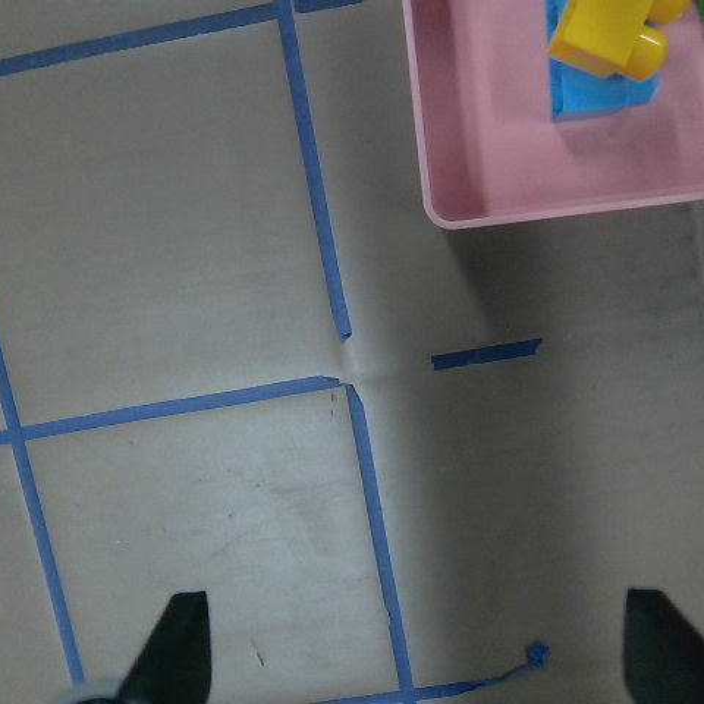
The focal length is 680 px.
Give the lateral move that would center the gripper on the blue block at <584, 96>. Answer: 11.5 cm right
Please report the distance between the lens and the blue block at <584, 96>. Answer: 39.9 cm
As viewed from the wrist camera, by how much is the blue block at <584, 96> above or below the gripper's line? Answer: 18.3 cm up
